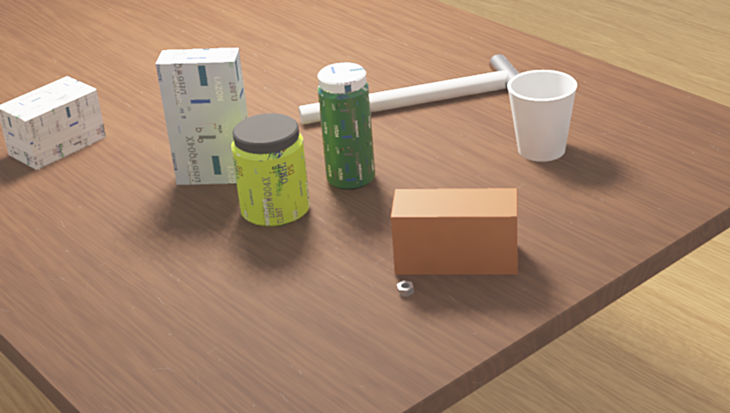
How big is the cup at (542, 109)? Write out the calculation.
True size ≈ 11.6 cm
Endpoints: (542, 70), (542, 161)
Size in the image = 161 - 70 = 91 px
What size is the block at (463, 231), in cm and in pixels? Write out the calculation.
True size ≈ 13.3 cm
Endpoints: (392, 231), (516, 231)
Size in the image = 516 - 392 = 124 px
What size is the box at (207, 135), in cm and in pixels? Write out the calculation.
True size ≈ 17.4 cm
Endpoints: (196, 50), (214, 184)
Size in the image = √((214 - 196)² + (184 - 50)²) = 135 px
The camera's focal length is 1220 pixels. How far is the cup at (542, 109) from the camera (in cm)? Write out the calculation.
Depth = focal length × true size / size in the image = 1220 × 11.6 / 91 = 155.5 cm
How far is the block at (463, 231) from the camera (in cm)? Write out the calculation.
Depth = focal length × true size / size in the image = 1220 × 13.3 / 124 = 130.9 cm
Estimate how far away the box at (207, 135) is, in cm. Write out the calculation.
Depth = focal length × true size / size in the image = 1220 × 17.4 / 135 = 157.2 cm
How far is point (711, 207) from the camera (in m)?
1.42
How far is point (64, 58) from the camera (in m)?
1.92
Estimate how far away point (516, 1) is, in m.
3.64
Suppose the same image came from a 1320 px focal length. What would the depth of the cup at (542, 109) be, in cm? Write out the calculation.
Depth = focal length × true size / size in the image = 1320 × 11.6 / 91 = 168.3 cm
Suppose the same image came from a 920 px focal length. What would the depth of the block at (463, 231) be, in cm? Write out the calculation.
Depth = focal length × true size / size in the image = 920 × 13.3 / 124 = 98.7 cm
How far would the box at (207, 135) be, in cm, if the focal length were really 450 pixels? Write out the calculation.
Depth = focal length × true size / size in the image = 450 × 17.4 / 135 = 58.0 cm
